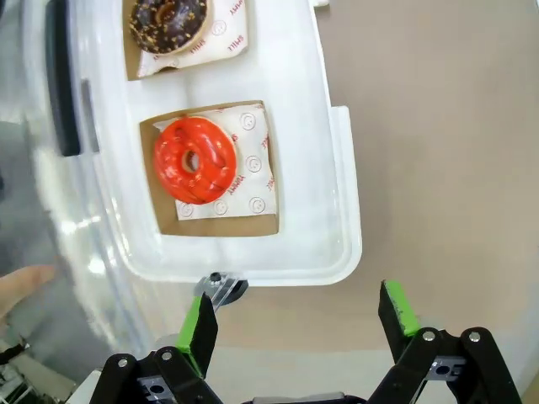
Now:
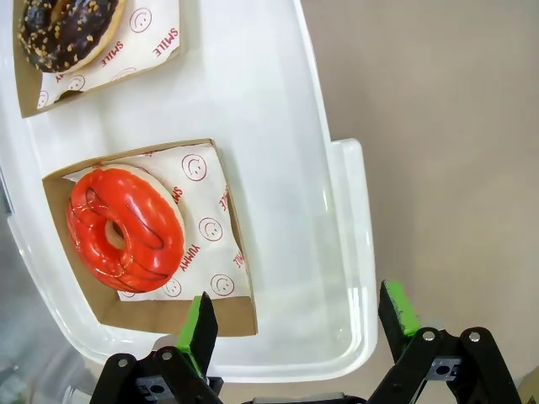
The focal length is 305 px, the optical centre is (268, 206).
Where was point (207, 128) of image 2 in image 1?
[258, 98]
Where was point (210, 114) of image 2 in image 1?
[261, 90]
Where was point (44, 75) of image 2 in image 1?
[144, 55]
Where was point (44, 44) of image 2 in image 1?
[154, 34]
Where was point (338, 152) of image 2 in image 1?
[336, 114]
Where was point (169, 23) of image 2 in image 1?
[237, 32]
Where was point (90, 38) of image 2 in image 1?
[188, 35]
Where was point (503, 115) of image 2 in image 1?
[454, 100]
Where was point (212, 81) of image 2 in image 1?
[263, 70]
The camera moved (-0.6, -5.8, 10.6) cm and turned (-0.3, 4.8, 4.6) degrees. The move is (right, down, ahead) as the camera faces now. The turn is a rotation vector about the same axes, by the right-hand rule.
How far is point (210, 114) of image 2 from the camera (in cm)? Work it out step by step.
Match in image 1: (261, 90)
Lens distortion: too large to triangulate
Estimated depth ~ 17.6 cm
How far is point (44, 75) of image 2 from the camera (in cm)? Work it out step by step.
Match in image 1: (144, 55)
Lens distortion: too large to triangulate
Estimated depth ~ 16.7 cm
